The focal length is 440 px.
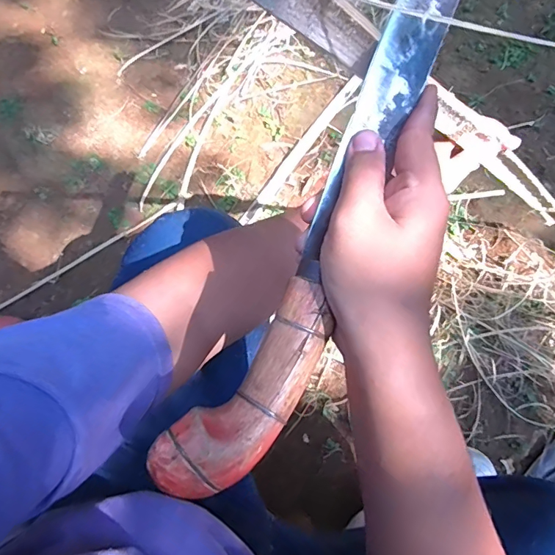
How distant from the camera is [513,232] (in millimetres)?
856

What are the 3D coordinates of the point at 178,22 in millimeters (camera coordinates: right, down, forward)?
(-247, -640, 1069)

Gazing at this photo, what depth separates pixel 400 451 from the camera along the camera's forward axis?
215mm

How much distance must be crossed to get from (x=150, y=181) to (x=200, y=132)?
15.9 cm

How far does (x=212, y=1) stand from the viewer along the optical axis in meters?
1.08

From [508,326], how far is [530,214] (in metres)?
0.27

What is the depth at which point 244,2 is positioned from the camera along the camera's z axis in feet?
3.49

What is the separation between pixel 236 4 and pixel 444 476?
1.17m

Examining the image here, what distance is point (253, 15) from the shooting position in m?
1.07

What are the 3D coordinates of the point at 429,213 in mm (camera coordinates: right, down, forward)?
(79, -33, 221)

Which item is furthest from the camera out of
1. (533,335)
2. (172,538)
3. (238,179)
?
(238,179)

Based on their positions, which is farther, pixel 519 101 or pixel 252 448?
pixel 519 101

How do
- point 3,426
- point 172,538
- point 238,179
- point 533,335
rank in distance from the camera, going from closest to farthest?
point 3,426
point 172,538
point 533,335
point 238,179

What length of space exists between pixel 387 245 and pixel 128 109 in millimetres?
970

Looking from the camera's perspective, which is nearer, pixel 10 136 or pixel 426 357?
pixel 426 357

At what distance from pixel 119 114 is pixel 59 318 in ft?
2.84

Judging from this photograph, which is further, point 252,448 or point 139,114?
point 139,114

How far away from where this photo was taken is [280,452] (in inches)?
31.09

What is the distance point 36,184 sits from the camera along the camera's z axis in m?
0.95

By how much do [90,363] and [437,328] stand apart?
684mm

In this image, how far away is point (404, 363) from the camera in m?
0.21

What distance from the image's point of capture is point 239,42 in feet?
3.44

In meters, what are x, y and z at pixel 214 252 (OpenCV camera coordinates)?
(-0.050, -0.021, 0.355)
